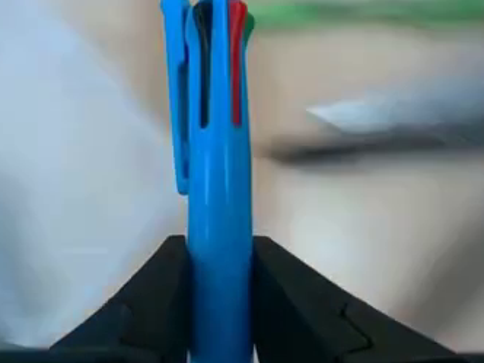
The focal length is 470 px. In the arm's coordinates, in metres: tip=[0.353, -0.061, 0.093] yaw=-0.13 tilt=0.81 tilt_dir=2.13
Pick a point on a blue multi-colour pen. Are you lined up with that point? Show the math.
Blue multi-colour pen: at (216, 175)
Going straight down, the gripper lands at: (343, 275)
Offset right in the image ~ 0.010 m (as if seen from straight overhead; perspective puts the point's pixel left of the landing spot)
Offset up in the image ~ 0.015 m
Image right, in the arm's axes = (cos(yaw), sin(yaw)) = (cos(-0.13), sin(-0.13)) = (0.992, -0.130)
Image up, in the arm's axes = (-sin(yaw), cos(yaw)) = (0.130, 0.992)
Move = offset right * image right + offset up * image up = 0.010 * (0.992, -0.130) + 0.015 * (0.130, 0.992) = (0.012, 0.014) m
Goal = tip + move = (0.353, -0.061) + (0.012, 0.014) = (0.365, -0.047) m
Length of the move = sqrt(0.012**2 + 0.014**2) = 0.018 m
Lined up (within 0.02 m)? 0.018 < 0.02, so yes
